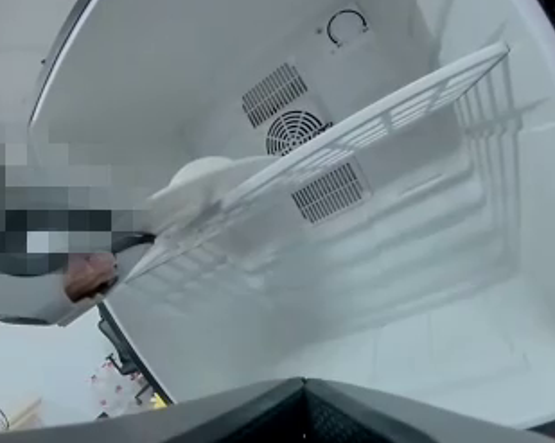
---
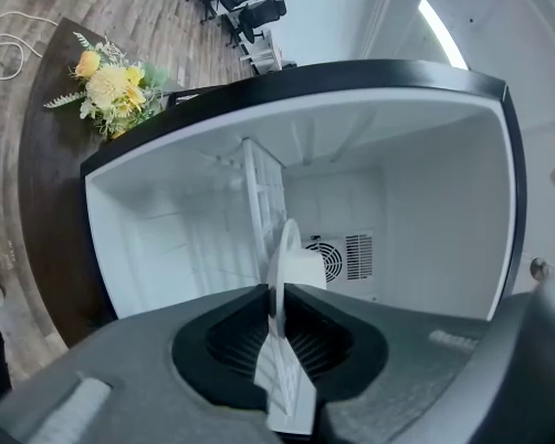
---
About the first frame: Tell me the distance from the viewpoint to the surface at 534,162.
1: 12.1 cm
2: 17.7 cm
1
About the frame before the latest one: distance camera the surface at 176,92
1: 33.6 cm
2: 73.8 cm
1
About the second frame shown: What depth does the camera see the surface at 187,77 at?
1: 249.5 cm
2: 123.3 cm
2
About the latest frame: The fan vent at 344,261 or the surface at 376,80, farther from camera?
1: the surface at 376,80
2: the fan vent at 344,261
2
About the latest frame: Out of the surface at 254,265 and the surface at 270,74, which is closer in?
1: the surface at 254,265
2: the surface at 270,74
2
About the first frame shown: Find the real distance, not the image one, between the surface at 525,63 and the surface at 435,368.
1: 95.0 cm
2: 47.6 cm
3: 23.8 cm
3
